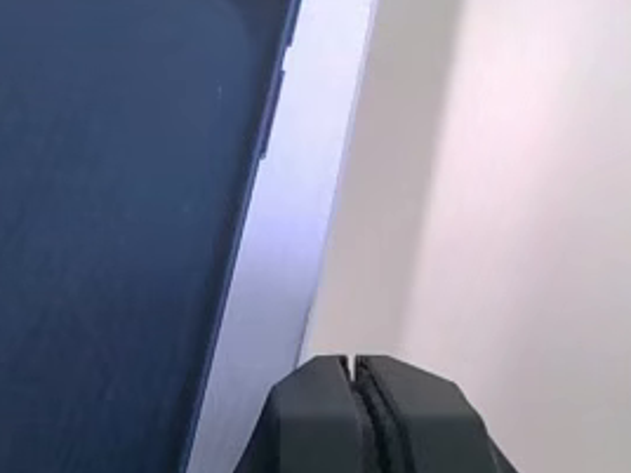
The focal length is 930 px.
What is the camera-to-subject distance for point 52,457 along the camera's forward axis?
9.2 centimetres

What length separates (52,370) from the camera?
9.5 cm

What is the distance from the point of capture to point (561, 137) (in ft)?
0.564

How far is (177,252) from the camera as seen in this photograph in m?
0.103

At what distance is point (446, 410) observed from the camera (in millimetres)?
80

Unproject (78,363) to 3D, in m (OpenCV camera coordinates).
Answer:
(-0.025, 0.013, 0.096)

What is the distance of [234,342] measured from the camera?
102 mm

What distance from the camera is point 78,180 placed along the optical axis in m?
0.104

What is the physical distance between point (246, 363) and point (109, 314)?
0.052 feet

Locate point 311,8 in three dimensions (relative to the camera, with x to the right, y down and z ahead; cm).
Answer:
(-0.1, -2.8, 11.8)

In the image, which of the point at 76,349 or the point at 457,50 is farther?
the point at 457,50

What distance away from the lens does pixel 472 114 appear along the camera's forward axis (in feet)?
0.557

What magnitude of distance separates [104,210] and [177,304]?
1.3 cm

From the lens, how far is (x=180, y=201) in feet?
0.347

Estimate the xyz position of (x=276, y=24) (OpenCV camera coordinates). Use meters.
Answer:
(-0.005, -0.026, 0.116)

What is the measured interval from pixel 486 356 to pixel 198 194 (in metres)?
0.068

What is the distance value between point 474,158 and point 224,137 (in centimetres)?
6.9

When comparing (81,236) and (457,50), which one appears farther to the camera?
(457,50)

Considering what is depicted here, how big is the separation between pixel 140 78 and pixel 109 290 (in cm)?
2.6

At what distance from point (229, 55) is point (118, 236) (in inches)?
1.05
